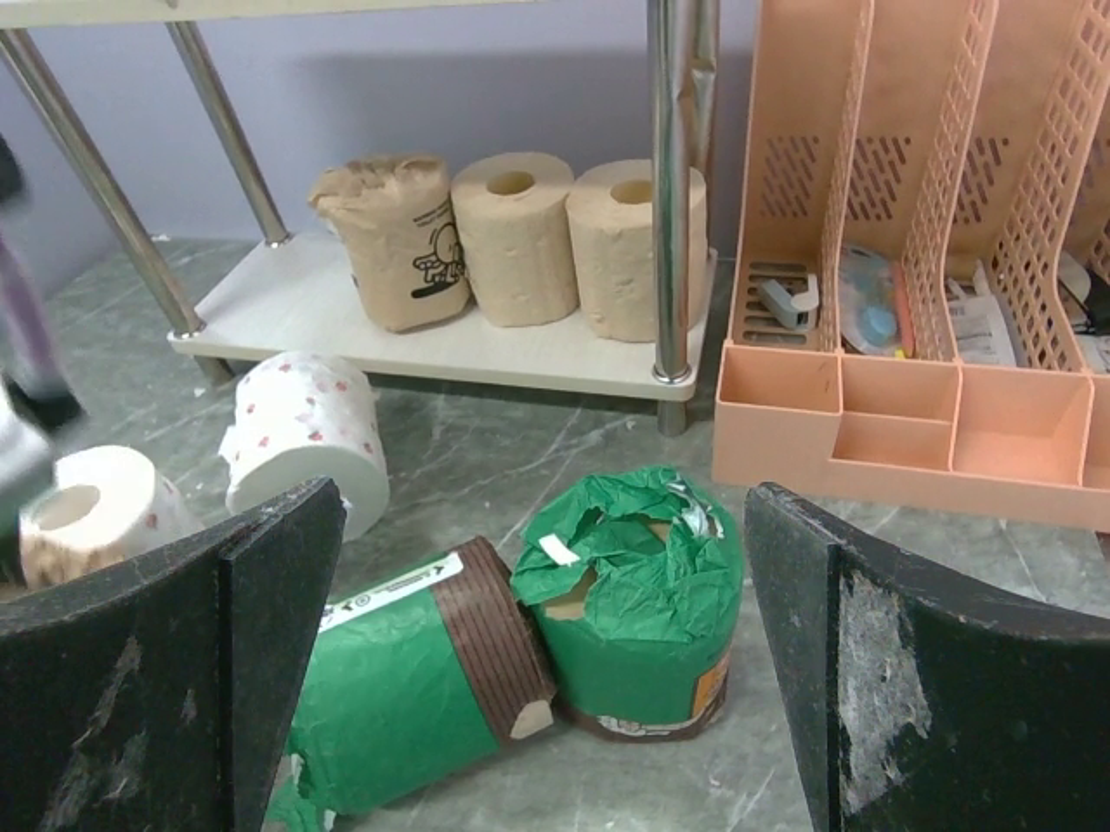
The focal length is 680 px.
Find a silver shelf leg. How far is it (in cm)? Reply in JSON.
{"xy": [44, 82], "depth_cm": 49.1}
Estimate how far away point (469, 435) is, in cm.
60.0
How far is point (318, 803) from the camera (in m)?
0.359
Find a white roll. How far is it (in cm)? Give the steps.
Position in the image: (306, 420)
Opposite edges: (235, 423), (383, 459)
Apparent size = sqrt((383 - 235)**2 + (459 - 423)**2) = 152 px
Real size ~ 11.3 cm
Depth = focal length * real size / apparent size = 680 * 11.3 / 152 = 50.6 cm
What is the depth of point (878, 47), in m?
0.569
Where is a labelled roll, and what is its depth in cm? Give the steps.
Position in the image: (510, 195)
Opposite edges: (511, 153), (518, 324)
Apparent size = sqrt((518 - 511)**2 + (324 - 153)**2) = 171 px
Real size ~ 14.9 cm
Depth = focal length * real size / apparent size = 680 * 14.9 / 171 = 59.3 cm
